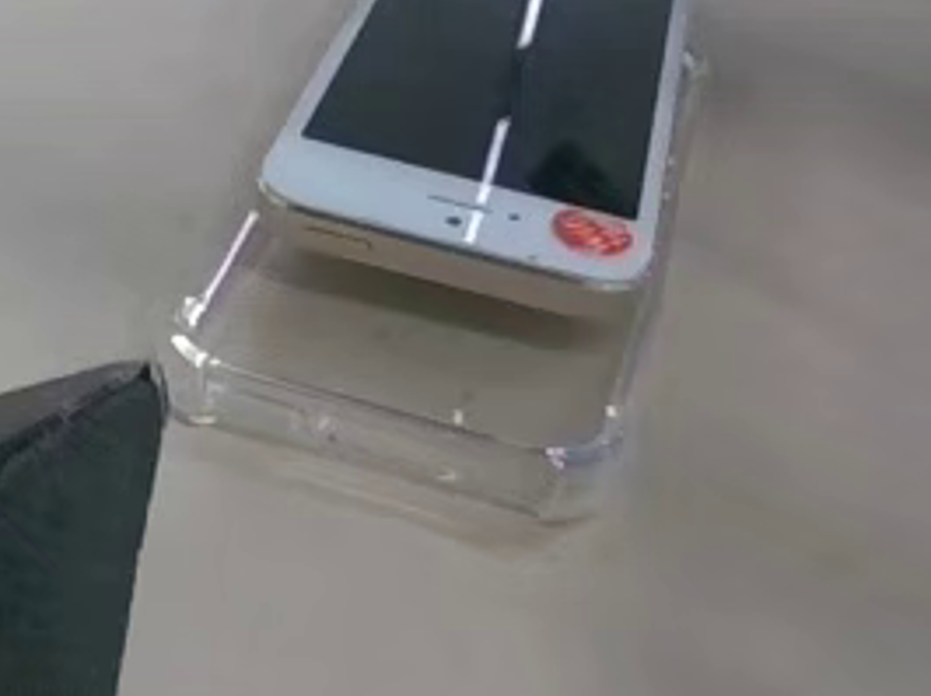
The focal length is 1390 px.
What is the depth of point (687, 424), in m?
0.20
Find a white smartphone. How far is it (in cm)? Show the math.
Position in the image: (477, 138)
Edges: (330, 51), (669, 138)
Size in pixels = √((669 - 330)² + (138 - 51)²) = 350 px
Physical size ≈ 5.8 cm
Depth = focal length × physical size / size in pixels = 1390 × 5.8 / 350 = 23.0 cm
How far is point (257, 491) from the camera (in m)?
0.17
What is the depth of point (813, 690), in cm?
16.3
